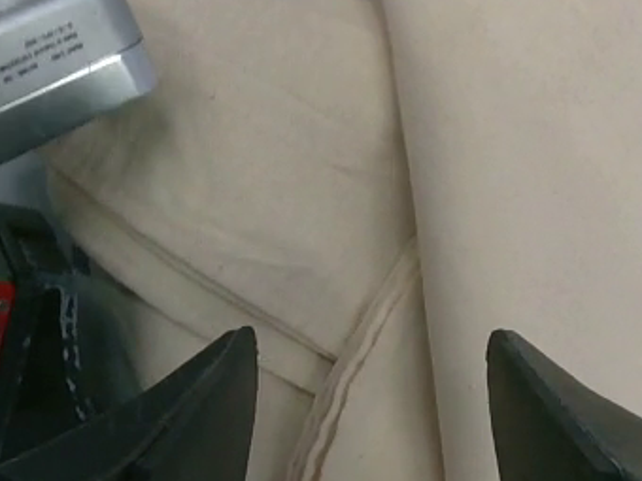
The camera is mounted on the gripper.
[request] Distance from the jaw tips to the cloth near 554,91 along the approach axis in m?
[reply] 0.099 m
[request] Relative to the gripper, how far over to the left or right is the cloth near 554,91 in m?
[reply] 0.054 m right
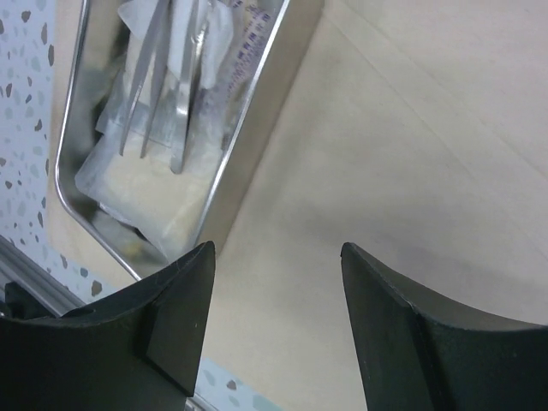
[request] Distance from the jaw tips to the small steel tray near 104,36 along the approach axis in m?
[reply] 0.176 m
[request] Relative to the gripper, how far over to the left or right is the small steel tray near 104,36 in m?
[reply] 0.130 m left
